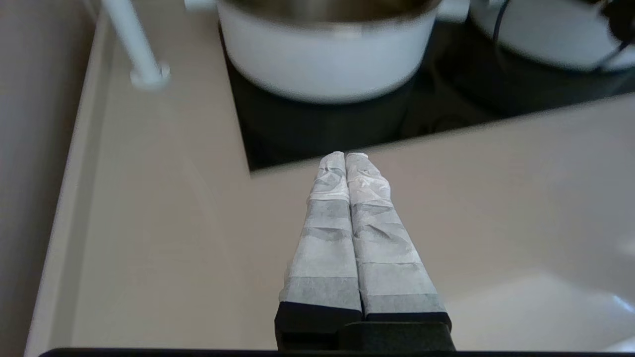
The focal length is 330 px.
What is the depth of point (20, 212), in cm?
34.0
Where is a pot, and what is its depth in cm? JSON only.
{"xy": [325, 51], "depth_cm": 39.7}
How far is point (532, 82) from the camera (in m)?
0.522
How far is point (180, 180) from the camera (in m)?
0.381
